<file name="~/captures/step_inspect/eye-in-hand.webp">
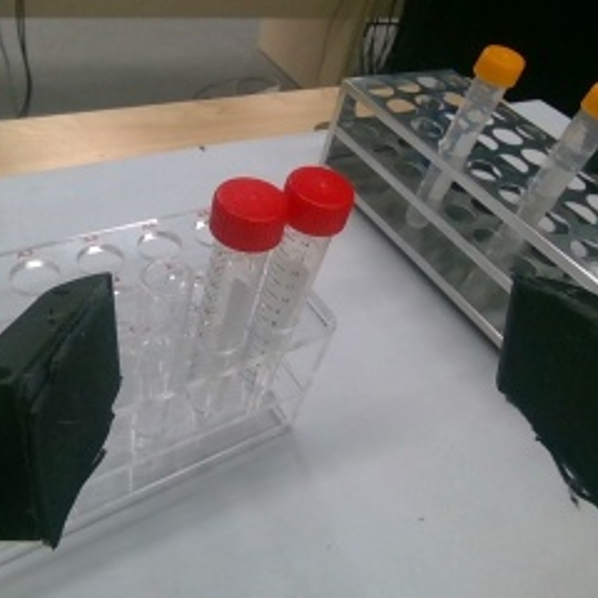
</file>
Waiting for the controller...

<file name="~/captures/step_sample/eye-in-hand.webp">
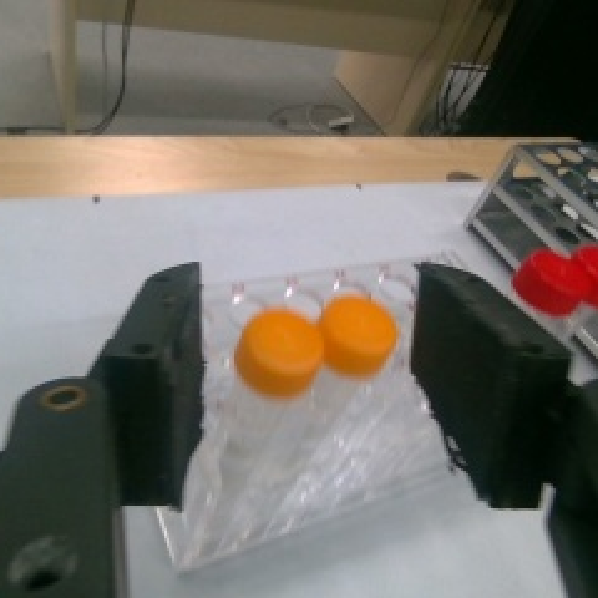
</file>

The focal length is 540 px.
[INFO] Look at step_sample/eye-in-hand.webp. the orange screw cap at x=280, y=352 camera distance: 13 cm
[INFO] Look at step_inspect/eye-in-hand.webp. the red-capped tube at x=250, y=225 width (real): 2 cm
